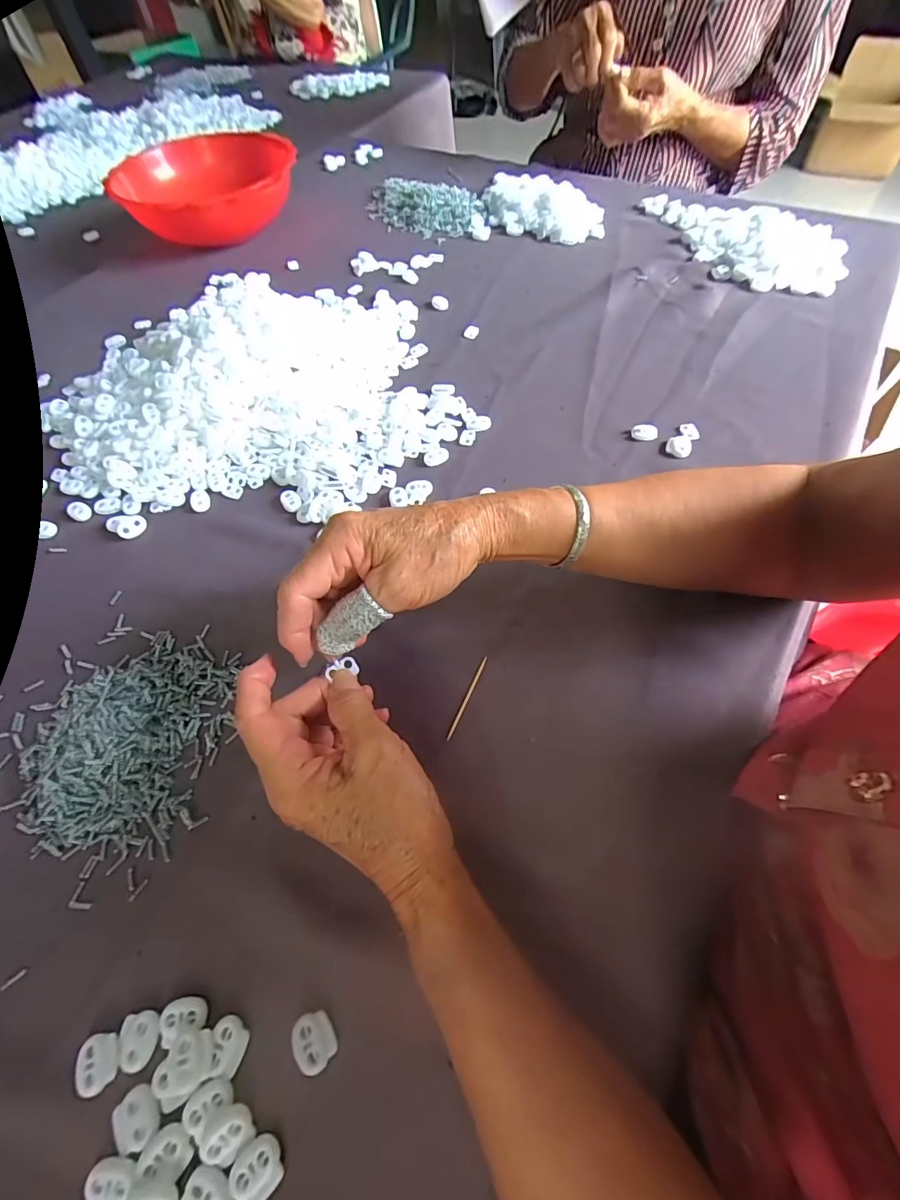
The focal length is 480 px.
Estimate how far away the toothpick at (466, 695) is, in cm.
31.5
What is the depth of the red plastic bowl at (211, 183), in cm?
64.9
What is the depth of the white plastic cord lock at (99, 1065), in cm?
22.9
